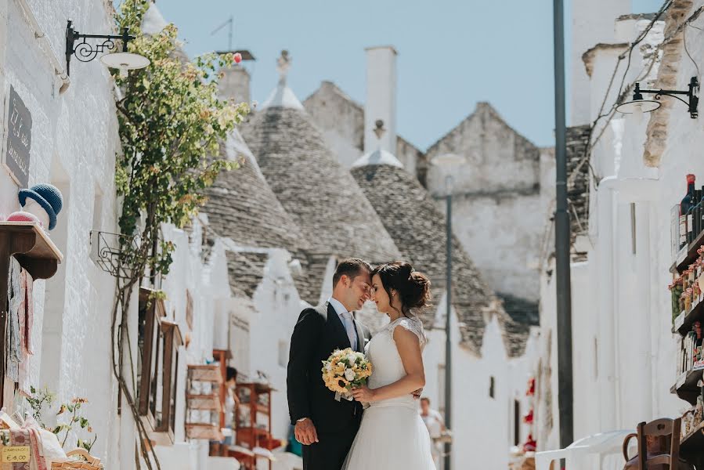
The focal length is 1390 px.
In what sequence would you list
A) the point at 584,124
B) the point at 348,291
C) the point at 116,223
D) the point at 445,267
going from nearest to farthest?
the point at 348,291
the point at 116,223
the point at 584,124
the point at 445,267

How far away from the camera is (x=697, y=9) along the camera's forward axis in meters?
11.4

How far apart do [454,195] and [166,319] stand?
3047cm

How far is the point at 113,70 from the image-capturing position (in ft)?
42.3

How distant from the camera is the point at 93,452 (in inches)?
495

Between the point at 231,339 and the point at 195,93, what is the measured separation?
1317cm

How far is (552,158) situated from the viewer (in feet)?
153

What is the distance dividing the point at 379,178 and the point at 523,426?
8.82m

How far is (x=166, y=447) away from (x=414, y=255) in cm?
2309

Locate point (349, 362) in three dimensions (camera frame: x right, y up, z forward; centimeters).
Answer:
(-1, -77, 841)

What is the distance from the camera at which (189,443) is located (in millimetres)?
20312

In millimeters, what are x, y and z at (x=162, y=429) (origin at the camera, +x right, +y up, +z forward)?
(-2181, -2239, 16016)

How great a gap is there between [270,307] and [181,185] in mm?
14524

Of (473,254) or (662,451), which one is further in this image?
(473,254)

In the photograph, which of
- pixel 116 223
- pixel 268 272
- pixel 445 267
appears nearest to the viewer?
pixel 116 223

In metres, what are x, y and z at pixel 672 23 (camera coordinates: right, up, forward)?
(2.76, 1.83, 12.00)

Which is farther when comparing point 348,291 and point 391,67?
point 391,67

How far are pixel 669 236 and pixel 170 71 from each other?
16.3 ft

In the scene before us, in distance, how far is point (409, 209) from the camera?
43.4 m

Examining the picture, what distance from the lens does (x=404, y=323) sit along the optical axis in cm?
855

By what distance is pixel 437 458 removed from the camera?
115 ft

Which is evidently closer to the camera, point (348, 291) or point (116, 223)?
point (348, 291)

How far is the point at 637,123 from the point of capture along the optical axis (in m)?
15.1
